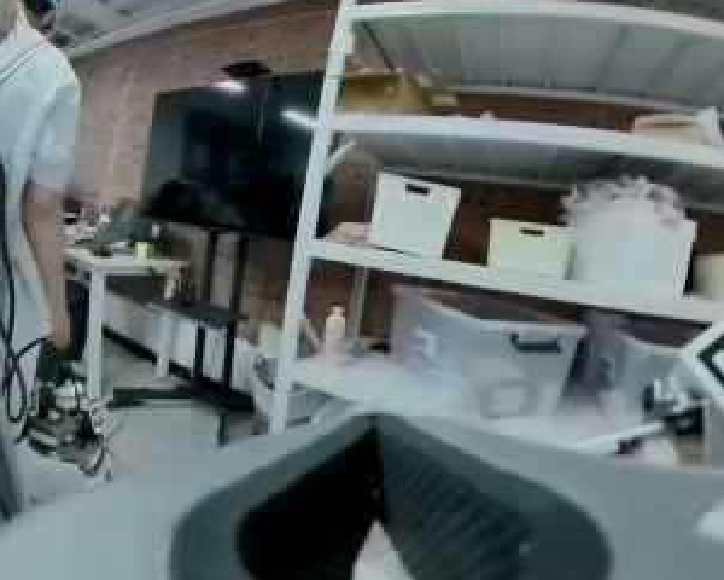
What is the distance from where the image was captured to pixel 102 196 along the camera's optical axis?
2.470 meters

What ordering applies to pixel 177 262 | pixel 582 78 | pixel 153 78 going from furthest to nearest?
pixel 153 78 → pixel 177 262 → pixel 582 78

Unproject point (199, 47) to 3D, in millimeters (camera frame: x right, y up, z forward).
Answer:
(-1160, 1677, 2091)

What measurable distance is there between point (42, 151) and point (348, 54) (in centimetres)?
97.3

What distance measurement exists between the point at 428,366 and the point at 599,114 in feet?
4.277

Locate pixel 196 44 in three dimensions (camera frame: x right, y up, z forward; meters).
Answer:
(-1.188, 1.709, 2.100)

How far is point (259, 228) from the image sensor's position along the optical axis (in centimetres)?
144.5

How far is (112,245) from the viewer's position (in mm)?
1791

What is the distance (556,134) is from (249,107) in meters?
1.210

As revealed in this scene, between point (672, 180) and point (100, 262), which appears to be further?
point (100, 262)

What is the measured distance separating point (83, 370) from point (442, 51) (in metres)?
2.321

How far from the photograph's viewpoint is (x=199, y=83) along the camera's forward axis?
2.084 metres

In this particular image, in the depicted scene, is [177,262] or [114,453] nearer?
[114,453]

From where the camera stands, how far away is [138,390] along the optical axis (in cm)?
163.4

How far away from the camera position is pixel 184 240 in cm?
210.1

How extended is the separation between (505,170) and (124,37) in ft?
10.651

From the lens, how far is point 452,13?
0.933m

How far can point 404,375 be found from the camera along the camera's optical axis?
1.271 metres

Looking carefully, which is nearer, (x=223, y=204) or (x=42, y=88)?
(x=42, y=88)

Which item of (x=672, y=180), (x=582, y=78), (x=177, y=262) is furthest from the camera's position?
(x=177, y=262)

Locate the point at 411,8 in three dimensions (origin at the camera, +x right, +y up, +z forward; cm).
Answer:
(16.4, 91.0, 97.2)

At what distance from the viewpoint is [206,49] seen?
6.775 ft

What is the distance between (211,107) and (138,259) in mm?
914
